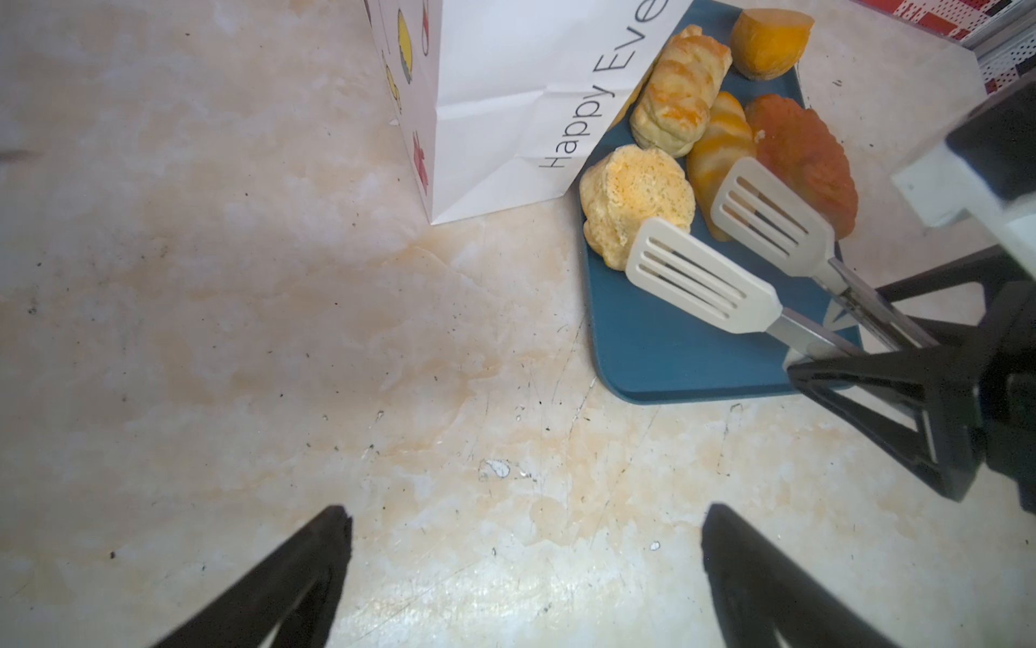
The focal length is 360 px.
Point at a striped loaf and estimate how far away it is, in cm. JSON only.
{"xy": [721, 146], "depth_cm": 30.3}
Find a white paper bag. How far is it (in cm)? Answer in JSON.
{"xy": [521, 84], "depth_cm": 16.6}
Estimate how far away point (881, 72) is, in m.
0.46
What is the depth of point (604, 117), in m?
0.22
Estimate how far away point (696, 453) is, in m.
0.28
